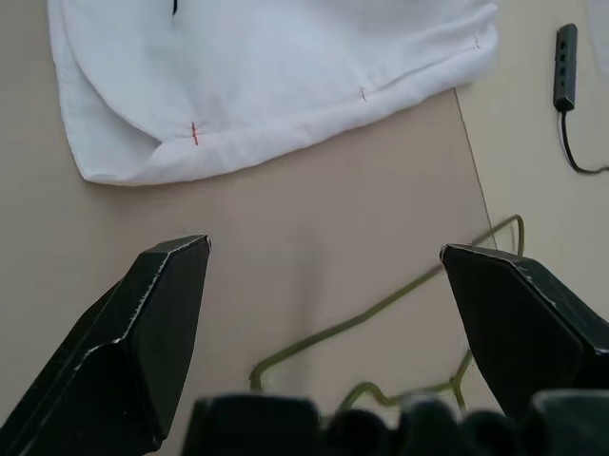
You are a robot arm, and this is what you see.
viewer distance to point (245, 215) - 18.6 centimetres
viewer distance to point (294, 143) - 20.0 centimetres
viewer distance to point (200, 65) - 17.4 centimetres
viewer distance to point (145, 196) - 16.0 centimetres
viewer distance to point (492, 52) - 30.4 centimetres
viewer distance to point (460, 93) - 32.5 centimetres
